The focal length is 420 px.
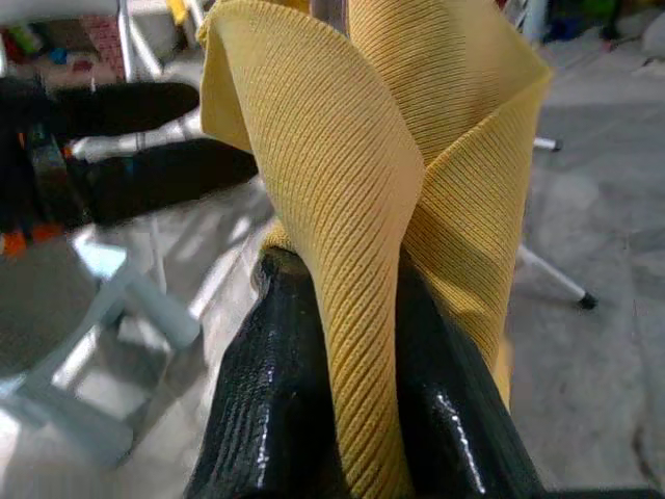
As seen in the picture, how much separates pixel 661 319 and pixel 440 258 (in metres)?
0.986

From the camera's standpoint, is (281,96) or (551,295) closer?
(281,96)

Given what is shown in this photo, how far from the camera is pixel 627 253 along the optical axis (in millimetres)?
934

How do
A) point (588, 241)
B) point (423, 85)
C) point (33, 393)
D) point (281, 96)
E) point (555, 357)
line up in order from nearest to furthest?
point (281, 96) < point (423, 85) < point (33, 393) < point (555, 357) < point (588, 241)

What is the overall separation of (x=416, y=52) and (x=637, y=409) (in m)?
0.902

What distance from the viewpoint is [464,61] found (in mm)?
100

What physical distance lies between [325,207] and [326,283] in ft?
0.036

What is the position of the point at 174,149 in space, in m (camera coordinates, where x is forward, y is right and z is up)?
(0.154, -0.058, 0.035)

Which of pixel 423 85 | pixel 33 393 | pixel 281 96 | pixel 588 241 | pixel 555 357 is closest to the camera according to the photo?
pixel 281 96

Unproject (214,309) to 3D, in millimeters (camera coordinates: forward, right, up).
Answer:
(1041, -290, -159)

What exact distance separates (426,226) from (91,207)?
0.127m

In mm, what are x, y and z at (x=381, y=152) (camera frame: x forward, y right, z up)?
(65, 8, 14)

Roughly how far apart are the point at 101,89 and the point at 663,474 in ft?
3.000

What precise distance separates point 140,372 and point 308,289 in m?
1.028

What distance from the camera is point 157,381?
3.051ft

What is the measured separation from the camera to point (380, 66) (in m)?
0.098

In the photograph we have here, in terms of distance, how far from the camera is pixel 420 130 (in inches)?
3.84

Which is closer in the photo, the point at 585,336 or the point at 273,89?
the point at 273,89

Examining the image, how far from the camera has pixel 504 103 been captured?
100 mm

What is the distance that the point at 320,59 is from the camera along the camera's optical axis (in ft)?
0.225

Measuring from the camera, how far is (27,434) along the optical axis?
2.961ft

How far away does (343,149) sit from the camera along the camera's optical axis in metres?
0.063
